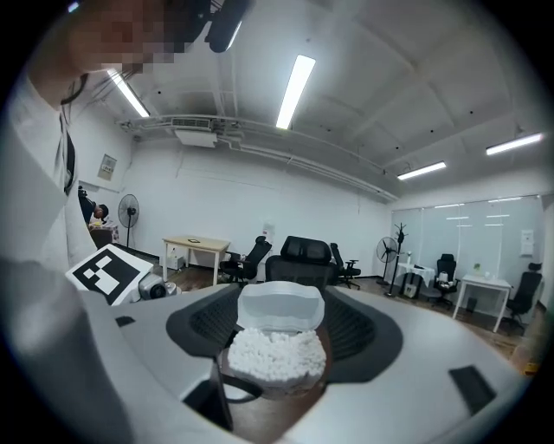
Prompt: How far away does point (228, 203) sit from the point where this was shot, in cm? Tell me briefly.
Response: From the viewpoint of this photo, point (228, 203) is 282.1 centimeters away.

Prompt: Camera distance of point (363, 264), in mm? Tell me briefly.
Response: From the lens, point (363, 264) is about 3497 millimeters away.

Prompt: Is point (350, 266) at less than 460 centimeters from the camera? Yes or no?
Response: yes

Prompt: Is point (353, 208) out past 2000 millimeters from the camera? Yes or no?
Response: yes

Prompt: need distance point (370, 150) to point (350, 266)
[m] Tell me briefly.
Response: Between point (370, 150) and point (350, 266), the distance is 3.226 meters.

